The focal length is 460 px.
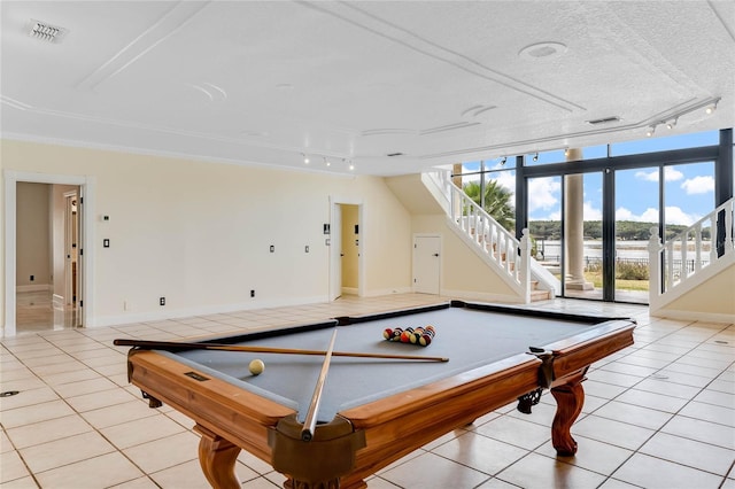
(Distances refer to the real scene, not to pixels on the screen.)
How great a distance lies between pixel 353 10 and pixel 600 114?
3.68 metres

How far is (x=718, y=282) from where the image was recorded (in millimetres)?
7129

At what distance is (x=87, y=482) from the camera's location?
7.98 ft

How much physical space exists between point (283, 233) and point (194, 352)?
260 inches

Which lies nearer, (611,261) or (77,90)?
(77,90)

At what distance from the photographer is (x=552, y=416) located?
3.43 m

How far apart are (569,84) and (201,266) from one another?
606cm

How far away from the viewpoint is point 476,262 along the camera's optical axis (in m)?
9.77

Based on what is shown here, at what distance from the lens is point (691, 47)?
3.45 m

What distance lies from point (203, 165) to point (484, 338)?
20.8 ft

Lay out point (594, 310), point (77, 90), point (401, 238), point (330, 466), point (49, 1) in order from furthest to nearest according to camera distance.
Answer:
point (401, 238)
point (594, 310)
point (77, 90)
point (49, 1)
point (330, 466)

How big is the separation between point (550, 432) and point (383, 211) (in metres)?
7.67

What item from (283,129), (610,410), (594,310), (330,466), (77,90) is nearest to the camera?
(330,466)

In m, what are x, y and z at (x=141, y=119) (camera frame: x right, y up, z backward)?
(-2.63, 1.45, -5.34)

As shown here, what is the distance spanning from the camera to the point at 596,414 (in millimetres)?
3420

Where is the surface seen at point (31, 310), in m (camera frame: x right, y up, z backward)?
(-5.84, -1.15, -7.98)

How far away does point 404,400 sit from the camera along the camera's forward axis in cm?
145

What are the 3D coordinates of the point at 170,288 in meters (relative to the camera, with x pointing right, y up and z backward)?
(-3.14, -0.71, -7.33)

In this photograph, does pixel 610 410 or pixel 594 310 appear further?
pixel 594 310

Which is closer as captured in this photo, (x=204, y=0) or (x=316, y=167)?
(x=204, y=0)

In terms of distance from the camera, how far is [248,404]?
4.56 ft

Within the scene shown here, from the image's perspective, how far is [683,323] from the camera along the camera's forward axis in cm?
705

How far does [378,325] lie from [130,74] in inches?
115
